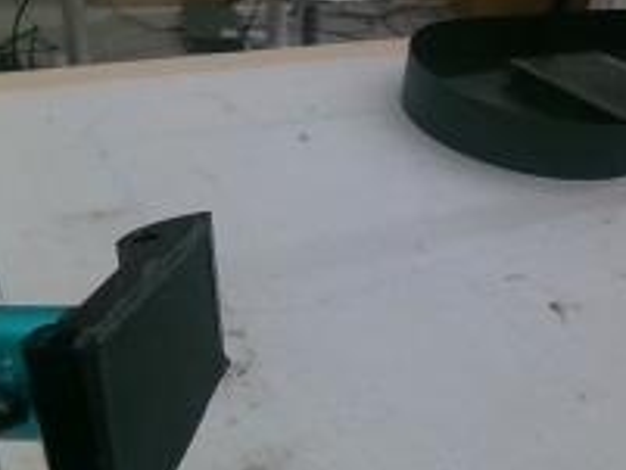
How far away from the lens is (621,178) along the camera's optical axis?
32.9 cm

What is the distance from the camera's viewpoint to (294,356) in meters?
0.213

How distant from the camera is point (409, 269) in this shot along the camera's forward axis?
0.255m

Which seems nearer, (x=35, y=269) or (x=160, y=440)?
(x=160, y=440)

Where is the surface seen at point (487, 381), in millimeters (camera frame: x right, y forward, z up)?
(55, 207, -46)

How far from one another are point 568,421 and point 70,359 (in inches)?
6.55

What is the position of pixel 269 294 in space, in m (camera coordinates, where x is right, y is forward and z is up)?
(-0.014, 0.239, -0.021)

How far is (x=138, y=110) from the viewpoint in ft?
1.170

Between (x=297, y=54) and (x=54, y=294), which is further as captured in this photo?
(x=297, y=54)

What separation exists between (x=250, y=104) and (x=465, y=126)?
0.390 feet

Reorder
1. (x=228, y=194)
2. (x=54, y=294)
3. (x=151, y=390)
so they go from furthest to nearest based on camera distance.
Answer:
(x=228, y=194) > (x=54, y=294) > (x=151, y=390)

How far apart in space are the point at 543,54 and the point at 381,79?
0.132 m

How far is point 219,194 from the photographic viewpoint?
0.294 meters

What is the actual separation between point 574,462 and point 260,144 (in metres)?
0.212

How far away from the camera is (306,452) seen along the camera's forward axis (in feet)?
0.596

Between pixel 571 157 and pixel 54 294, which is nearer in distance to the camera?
pixel 54 294

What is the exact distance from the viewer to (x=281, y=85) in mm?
402

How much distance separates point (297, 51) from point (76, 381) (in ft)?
1.332

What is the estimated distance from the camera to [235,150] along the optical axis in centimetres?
32.7

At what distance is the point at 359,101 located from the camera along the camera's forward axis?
389mm

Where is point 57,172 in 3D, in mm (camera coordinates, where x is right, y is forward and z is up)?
(-106, 300, 26)

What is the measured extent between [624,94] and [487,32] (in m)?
0.098

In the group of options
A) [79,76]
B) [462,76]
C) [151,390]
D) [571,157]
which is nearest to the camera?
[151,390]
